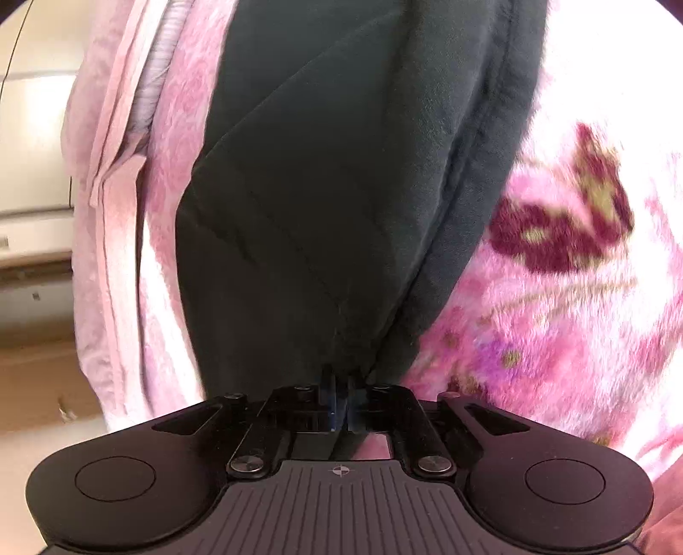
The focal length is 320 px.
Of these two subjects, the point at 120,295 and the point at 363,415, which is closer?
the point at 363,415

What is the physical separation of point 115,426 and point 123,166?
907 mm

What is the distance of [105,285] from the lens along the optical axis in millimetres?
566

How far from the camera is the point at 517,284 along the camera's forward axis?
113 millimetres

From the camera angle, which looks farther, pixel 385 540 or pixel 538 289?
pixel 538 289

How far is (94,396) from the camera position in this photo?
1.50 m

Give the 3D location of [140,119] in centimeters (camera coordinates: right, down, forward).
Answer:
(-43.7, -37.7, 50.6)

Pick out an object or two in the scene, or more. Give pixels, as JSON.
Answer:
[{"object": "black garment", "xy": [333, 179]}]

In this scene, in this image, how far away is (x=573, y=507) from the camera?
37 millimetres

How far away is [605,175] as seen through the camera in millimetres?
79

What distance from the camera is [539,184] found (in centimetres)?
10.0

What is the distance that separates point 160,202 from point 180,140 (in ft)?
0.42

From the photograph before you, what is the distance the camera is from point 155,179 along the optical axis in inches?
19.36

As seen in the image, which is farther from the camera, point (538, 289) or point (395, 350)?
point (395, 350)

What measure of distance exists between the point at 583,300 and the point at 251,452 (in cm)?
11.6

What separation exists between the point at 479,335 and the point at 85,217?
76.3 centimetres

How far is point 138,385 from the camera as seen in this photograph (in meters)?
0.72

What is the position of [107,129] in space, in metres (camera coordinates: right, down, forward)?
(-0.473, -0.333, 0.443)
